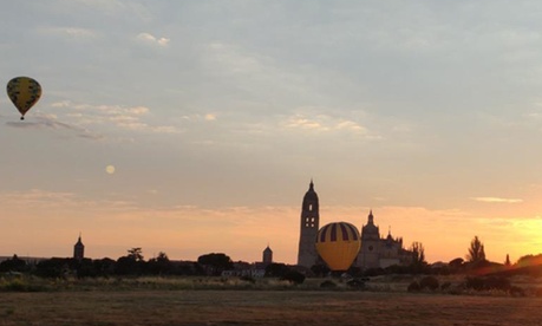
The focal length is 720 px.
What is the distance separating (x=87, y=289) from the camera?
2245 inches

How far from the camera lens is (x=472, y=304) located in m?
46.4

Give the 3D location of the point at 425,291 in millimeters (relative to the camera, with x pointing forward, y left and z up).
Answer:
(70900, -15594, -12936)

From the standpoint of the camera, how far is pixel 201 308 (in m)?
36.5

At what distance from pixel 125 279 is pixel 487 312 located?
5173 cm

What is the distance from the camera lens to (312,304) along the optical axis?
43325mm

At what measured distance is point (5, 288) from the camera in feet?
174

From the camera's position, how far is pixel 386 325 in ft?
90.5

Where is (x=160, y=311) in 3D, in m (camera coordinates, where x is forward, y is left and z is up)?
(33.96, 5.16, -6.96)

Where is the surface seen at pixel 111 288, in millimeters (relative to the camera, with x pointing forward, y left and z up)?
(60682, 13117, -10492)

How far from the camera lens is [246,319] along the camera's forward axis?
97.5 ft

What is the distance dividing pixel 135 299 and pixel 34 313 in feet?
48.0

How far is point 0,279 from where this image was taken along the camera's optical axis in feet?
205

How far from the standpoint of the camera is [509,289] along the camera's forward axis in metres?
64.8

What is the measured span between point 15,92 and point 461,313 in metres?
35.9
